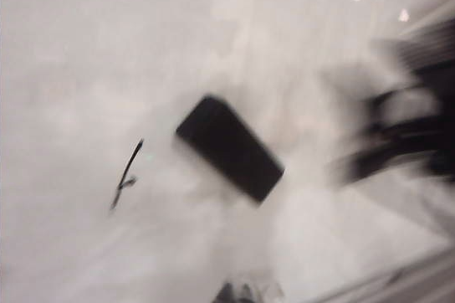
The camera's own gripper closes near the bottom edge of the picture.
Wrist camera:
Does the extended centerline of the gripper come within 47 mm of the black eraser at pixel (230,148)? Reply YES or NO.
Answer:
NO
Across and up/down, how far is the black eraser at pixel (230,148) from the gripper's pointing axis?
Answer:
3.4 cm left; 11.2 cm down
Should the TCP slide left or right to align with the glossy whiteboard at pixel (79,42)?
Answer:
left
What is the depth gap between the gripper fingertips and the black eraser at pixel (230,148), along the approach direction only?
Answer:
26.9 cm
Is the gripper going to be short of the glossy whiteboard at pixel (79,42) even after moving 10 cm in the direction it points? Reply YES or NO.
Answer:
YES
